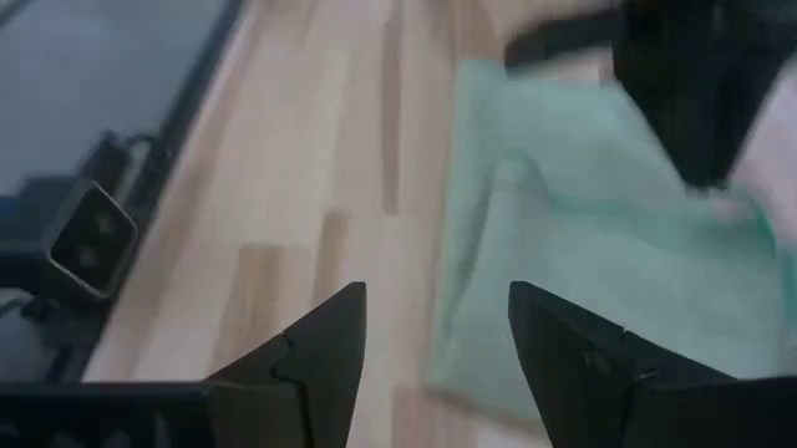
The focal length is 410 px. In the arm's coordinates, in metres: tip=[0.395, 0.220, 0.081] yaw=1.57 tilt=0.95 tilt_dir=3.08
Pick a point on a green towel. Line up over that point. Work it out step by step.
Green towel: pixel (577, 218)
Where the gripper would land: (403, 383)
Error right in the image: about 0.114 m
Error up in the image: about 0.104 m
Image right, in the arm's axes = (cos(yaw), sin(yaw)) = (cos(1.57), sin(1.57)) = (0.001, 1.000)
Image up, in the arm's axes = (-sin(yaw), cos(yaw)) = (-1.000, 0.001)
Move = error right * image right + error up * image up = 0.114 * (0.001, 1.000) + 0.104 * (-1.000, 0.001) = (-0.104, 0.114) m
New position = tip + move = (0.395, 0.220) + (-0.104, 0.114) = (0.291, 0.334) m
Distance to move = sqrt((-0.104)^2 + 0.114^2) = 0.154 m
Lined up before the move (within 0.02 m)? 0.154 >= 0.02, so no
